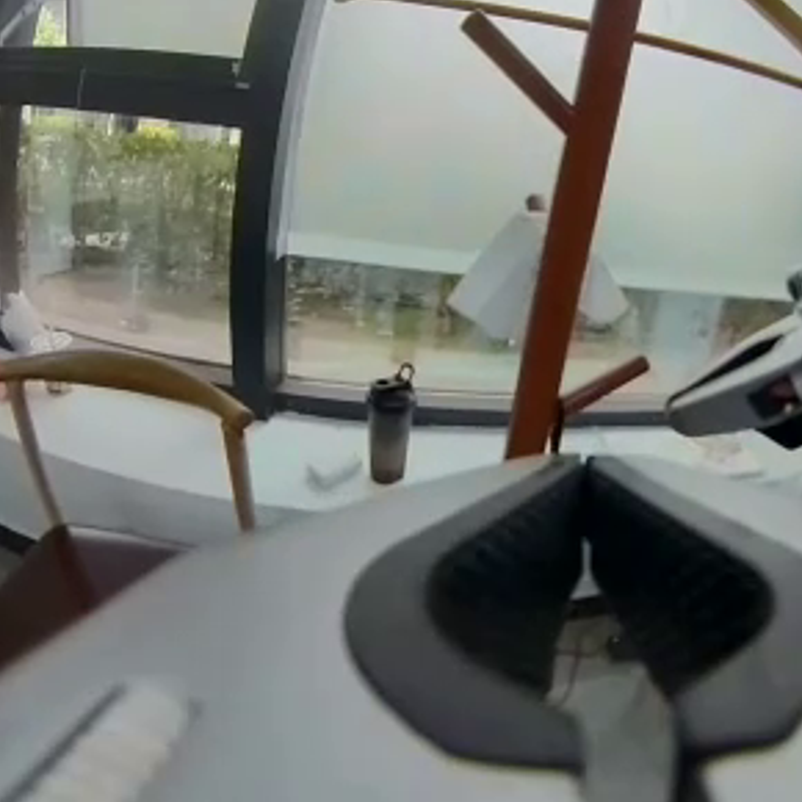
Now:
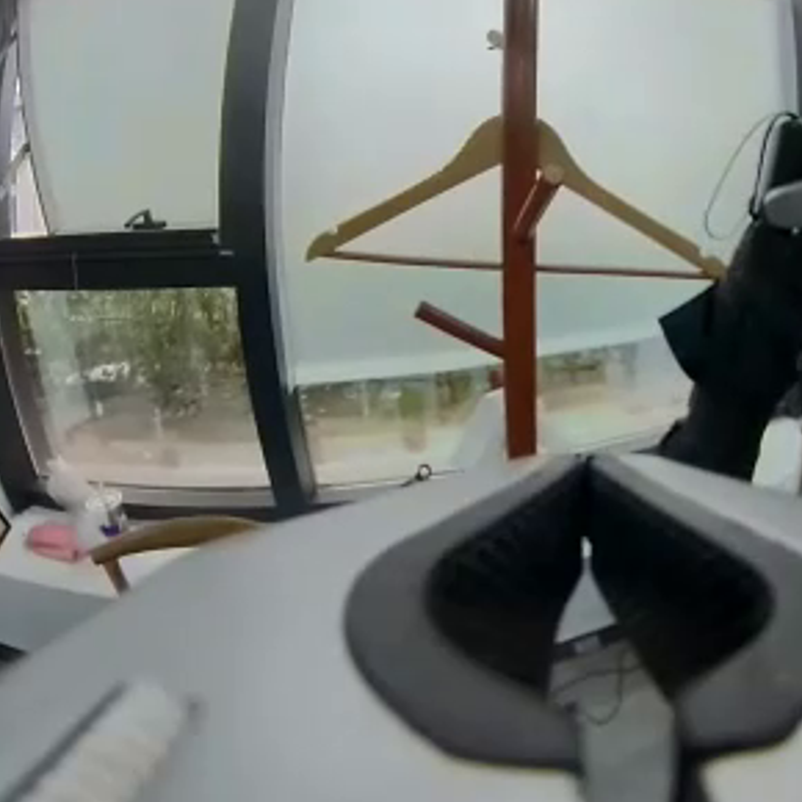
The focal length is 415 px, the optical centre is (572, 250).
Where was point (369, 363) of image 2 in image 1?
[369, 246]
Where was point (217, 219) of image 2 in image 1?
[241, 50]
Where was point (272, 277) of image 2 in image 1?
[283, 136]
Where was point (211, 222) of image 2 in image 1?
[234, 52]
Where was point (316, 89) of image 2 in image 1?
out of view
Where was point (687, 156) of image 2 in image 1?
[757, 105]
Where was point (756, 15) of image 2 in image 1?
out of view
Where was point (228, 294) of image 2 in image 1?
[233, 141]
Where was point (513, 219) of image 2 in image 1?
out of view
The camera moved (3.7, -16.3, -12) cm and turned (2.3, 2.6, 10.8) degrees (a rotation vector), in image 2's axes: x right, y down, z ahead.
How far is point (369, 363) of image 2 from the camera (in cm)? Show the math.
In image 1: (369, 246)
Lens distortion: too large to triangulate
Depth ≈ 97.3 cm
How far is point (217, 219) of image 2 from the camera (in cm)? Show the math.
In image 1: (241, 50)
Lens distortion: too large to triangulate
Depth ≈ 76.7 cm
